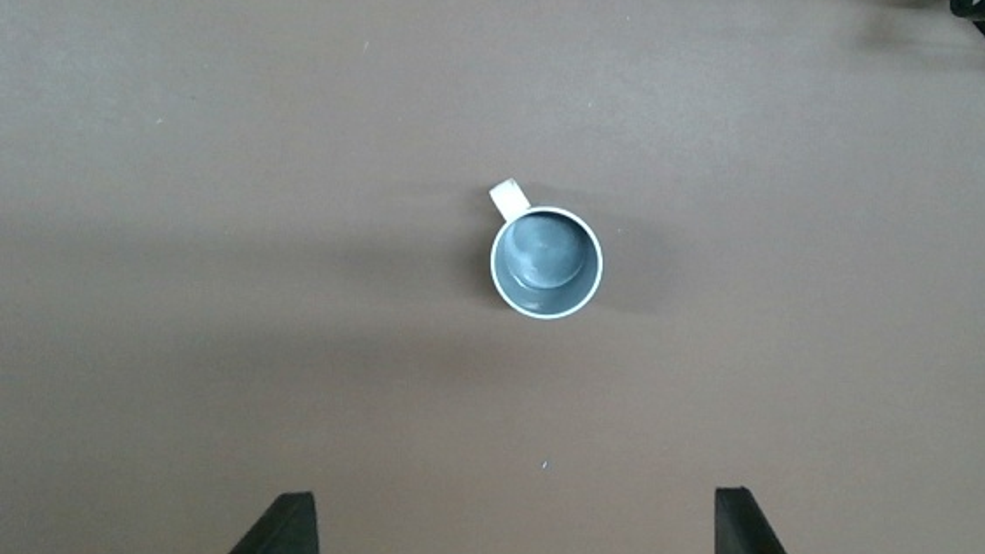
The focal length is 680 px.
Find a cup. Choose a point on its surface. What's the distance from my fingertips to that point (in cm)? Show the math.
Where the fingertips would meet: pixel (518, 500), depth ~ 16.4 cm
Cup: pixel (545, 261), depth ~ 59.0 cm
Forward = object depth - fingertip depth = 59.0 - 16.4 = 42.6 cm
Right of the fingertips ~ -0.4 cm
Down from the fingertips ~ -5.4 cm
Distance = sqrt(forward**2 + right**2 + down**2) = sqrt(42.6**2 + (-0.4)**2 + (-5.4)**2) = 42.9 cm
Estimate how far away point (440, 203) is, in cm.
58.6
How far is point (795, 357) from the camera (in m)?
0.612
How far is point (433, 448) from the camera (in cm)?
61.9
